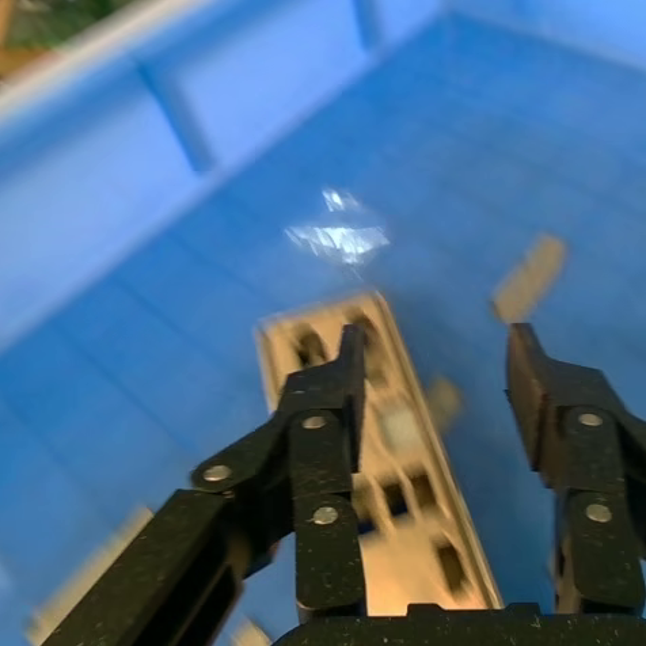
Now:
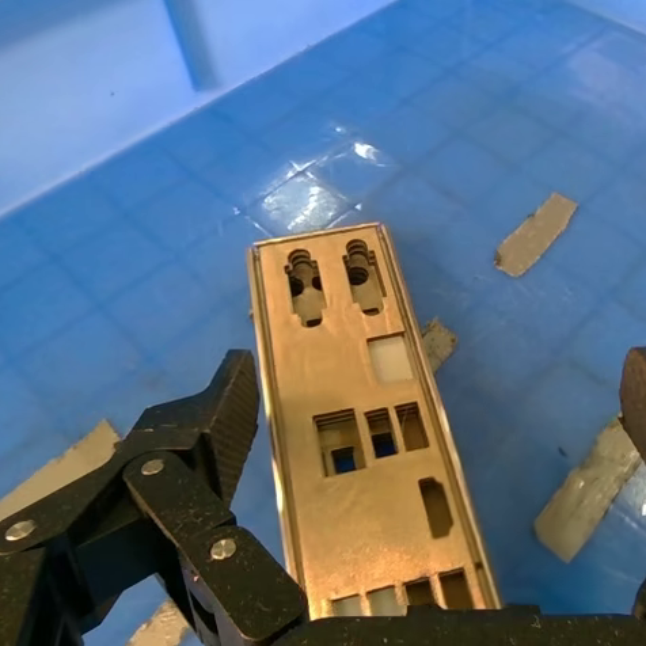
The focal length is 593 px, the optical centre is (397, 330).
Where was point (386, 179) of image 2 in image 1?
[381, 242]
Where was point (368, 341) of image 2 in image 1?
[374, 408]
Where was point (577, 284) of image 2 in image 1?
[572, 325]
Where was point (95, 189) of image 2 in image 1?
[114, 282]
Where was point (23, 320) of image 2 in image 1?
[62, 418]
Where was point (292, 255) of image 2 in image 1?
[295, 328]
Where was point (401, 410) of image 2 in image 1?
[409, 471]
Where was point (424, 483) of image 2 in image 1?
[439, 546]
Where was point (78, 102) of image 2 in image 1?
[90, 207]
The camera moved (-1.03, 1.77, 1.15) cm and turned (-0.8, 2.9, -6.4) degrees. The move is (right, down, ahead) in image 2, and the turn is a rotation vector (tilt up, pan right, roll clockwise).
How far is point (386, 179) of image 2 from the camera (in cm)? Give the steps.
Match in image 1: (381, 242)
Lens distortion: small
Without the rotation = (381, 242) rotated by (0.8, -2.9, 6.4) degrees = (361, 230)
Disparity in y = 230 - 179 = 51 px
Pixels from centre = 230 - 330 = -100 px
Depth = (focal length * move down - pixels from centre * move ahead) / disparity = (593 * 1.77 - (-100) * 1.15) / 51 = (1049.61 - (-115)) / 51 = 1164.61 / 51 = 22.8 cm
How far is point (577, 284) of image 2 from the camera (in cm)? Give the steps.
Match in image 1: (572, 325)
Lens distortion: small
Without the rotation = (572, 325) rotated by (0.8, -2.9, 6.4) degrees = (540, 334)
Disparity in y = 334 - 284 = 50 px
Pixels from centre = 334 - 330 = 4 px
Depth = (focal length * move down - pixels from centre * move ahead) / disparity = (593 * 1.77 - 4 * 1.15) / 50 = (1049.61 - 4.6) / 50 = 1045.01 / 50 = 20.9 cm
